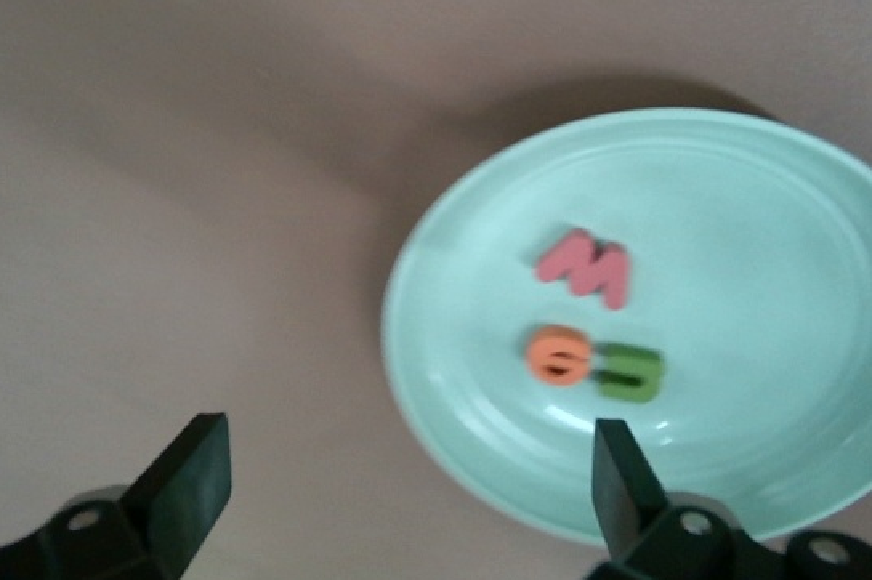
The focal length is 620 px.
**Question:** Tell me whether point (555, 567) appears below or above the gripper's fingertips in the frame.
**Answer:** Below.

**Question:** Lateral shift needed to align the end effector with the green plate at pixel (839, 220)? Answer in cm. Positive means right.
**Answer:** 13.7

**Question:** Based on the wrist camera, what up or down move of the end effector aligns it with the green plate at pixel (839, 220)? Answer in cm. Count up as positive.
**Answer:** 5.0

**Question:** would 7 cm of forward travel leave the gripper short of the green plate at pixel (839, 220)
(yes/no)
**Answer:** No.

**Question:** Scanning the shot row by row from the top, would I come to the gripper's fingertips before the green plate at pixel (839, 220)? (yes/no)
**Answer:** No.

